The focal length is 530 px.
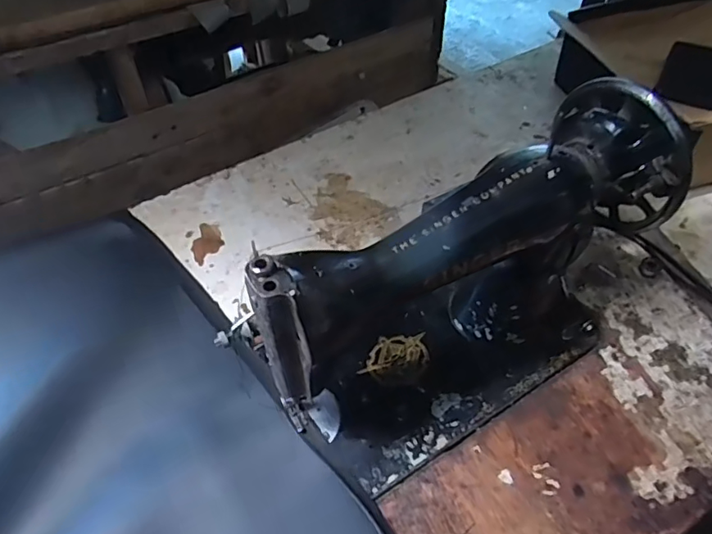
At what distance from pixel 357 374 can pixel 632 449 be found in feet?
0.790

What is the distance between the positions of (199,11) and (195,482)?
0.525 meters

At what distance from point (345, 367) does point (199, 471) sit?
0.148 meters

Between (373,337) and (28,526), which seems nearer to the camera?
(28,526)

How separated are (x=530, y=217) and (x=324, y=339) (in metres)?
0.176

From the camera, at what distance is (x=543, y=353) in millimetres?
496

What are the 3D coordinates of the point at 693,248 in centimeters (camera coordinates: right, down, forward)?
(37.0, -2.0, 56.7)

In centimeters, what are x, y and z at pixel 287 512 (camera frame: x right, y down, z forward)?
(-5.1, 18.6, 40.4)

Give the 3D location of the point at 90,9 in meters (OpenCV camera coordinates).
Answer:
(-0.293, -0.285, 0.600)

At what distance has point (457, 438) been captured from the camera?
0.448 metres

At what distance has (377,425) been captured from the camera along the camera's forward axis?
45.5 centimetres

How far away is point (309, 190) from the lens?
638 millimetres

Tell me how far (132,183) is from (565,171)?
60.0 cm

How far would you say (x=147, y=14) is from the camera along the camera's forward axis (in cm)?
62.7

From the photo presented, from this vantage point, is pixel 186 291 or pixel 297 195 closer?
pixel 186 291

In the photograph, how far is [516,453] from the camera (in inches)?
17.21

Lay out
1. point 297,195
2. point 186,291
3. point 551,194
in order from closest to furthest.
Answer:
point 551,194 < point 186,291 < point 297,195

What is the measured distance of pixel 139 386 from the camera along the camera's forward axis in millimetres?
467

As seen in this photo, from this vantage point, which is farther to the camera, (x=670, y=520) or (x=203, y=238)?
(x=203, y=238)

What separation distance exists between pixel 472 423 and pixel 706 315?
0.265 m

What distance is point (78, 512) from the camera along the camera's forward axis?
0.411 m

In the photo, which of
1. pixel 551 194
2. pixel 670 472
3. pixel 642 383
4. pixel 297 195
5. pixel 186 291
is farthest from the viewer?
pixel 297 195

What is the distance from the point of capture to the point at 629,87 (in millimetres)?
406
